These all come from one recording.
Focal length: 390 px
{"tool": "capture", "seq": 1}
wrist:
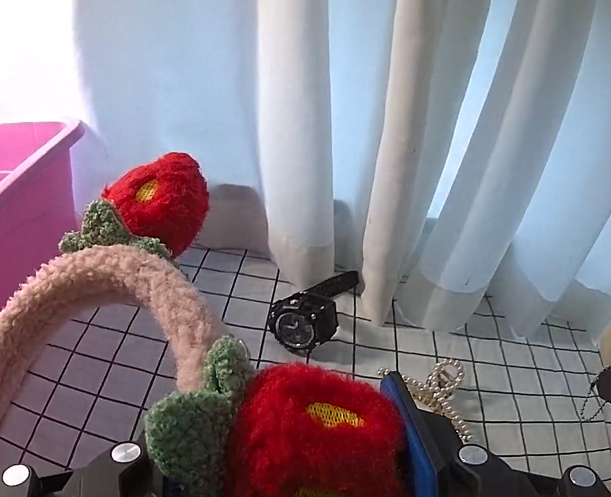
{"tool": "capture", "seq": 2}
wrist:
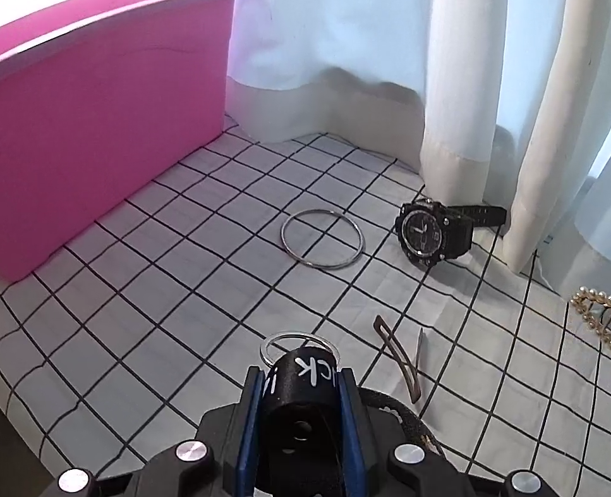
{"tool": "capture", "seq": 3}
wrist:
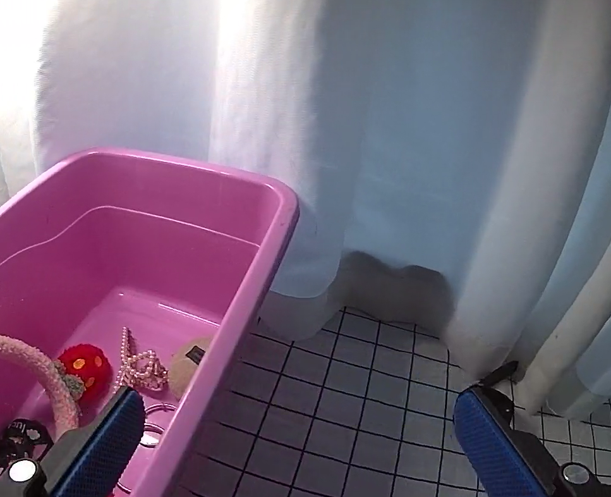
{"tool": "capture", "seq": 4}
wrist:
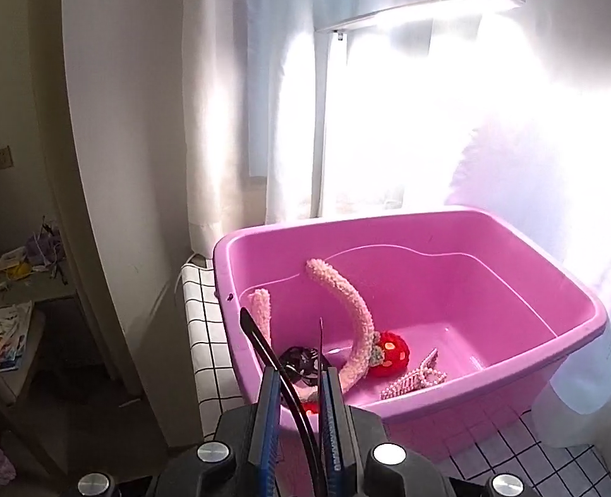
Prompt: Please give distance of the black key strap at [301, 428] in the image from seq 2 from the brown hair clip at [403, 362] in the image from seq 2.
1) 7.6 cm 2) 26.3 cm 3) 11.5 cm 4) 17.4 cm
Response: 4)

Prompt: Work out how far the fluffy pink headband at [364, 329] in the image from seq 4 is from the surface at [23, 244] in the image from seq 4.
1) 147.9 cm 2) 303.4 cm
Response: 1)

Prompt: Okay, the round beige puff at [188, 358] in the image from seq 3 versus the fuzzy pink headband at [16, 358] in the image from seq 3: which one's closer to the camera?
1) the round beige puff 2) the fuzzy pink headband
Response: 2)

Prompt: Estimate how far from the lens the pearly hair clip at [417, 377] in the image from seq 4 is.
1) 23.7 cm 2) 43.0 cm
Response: 2)

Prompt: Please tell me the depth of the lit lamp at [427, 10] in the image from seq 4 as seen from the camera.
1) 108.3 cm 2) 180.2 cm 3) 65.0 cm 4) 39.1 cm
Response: 4)

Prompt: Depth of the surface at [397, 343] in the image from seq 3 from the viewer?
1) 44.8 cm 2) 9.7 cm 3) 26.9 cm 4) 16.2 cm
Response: 1)

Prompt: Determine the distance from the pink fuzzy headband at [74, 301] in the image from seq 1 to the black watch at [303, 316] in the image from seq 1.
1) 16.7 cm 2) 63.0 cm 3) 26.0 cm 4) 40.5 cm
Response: 3)

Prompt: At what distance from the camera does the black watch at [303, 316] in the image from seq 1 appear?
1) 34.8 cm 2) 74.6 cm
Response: 1)

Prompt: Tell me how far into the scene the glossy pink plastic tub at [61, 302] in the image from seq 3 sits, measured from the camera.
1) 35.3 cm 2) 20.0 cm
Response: 1)

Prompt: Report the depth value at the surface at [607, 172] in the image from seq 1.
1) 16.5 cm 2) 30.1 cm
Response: 2)

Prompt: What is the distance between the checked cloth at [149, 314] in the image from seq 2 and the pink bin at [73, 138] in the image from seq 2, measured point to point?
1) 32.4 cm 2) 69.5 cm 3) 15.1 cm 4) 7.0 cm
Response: 3)

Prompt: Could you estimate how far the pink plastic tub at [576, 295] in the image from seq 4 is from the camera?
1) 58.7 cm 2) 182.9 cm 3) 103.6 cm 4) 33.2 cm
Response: 4)

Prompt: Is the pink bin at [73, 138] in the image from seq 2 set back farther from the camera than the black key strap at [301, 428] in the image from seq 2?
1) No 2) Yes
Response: 2)

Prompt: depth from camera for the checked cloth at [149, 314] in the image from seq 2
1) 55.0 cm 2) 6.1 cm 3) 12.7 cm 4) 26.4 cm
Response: 4)

